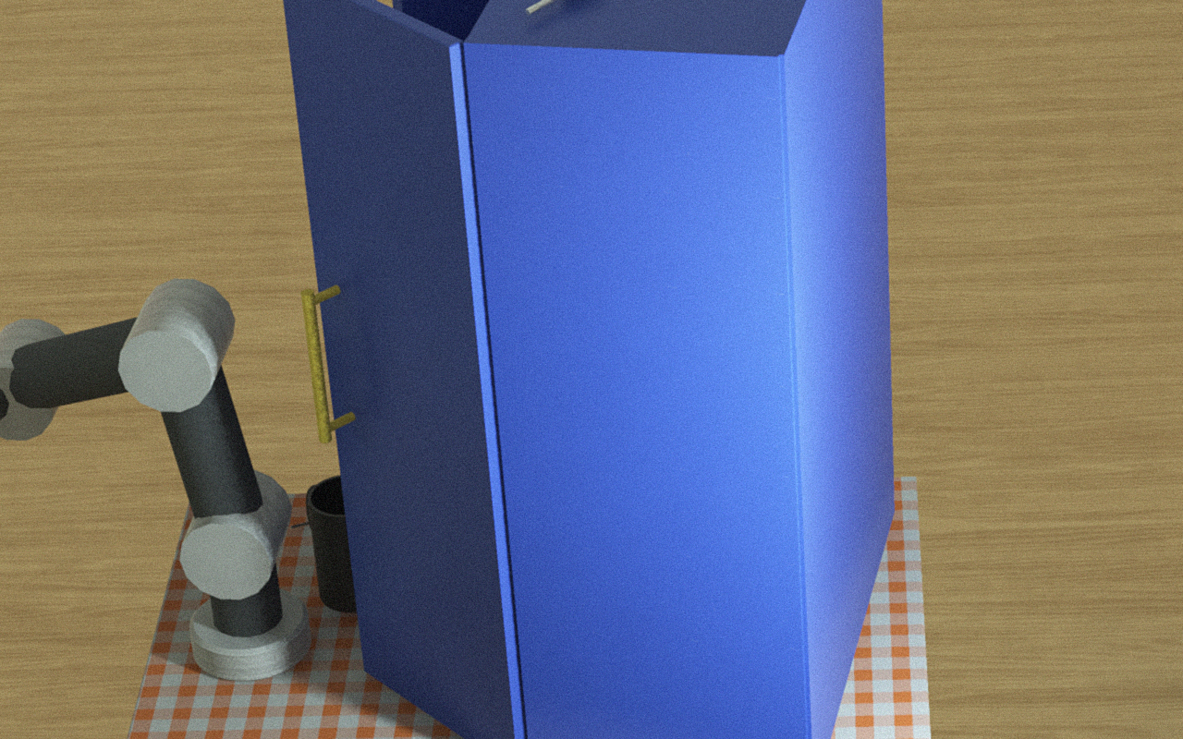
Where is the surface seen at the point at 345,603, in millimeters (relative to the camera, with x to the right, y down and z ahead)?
(-225, 214, 3231)

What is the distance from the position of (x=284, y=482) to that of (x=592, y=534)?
2357 mm

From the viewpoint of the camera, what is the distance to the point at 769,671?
2897 millimetres

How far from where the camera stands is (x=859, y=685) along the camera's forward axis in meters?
3.09

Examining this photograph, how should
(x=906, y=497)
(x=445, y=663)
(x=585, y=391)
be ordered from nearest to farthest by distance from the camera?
(x=585, y=391) → (x=445, y=663) → (x=906, y=497)

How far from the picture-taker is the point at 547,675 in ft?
9.69

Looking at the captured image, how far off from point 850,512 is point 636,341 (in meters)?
0.38

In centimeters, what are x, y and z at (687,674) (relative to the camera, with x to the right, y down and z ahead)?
(7.9, 25.2, 291.8)

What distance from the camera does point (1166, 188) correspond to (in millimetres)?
5762

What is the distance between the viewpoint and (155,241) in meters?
5.83

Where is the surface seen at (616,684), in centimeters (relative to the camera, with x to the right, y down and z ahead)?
(2.1, 26.2, 294.1)

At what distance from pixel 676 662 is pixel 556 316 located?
0.34 m

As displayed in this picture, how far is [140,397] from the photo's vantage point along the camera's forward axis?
9.896 feet

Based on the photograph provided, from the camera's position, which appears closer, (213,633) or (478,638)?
(478,638)

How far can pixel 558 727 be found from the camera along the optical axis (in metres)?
2.98

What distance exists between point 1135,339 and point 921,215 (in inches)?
20.20

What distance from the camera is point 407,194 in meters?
2.78

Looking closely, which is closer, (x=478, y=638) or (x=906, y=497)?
(x=478, y=638)

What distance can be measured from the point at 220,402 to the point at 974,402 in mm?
2373

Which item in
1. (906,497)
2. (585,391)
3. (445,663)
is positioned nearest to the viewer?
(585,391)

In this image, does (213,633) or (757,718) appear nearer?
(757,718)

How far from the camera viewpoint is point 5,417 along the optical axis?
3.30 meters

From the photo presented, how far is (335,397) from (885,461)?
1.799 feet
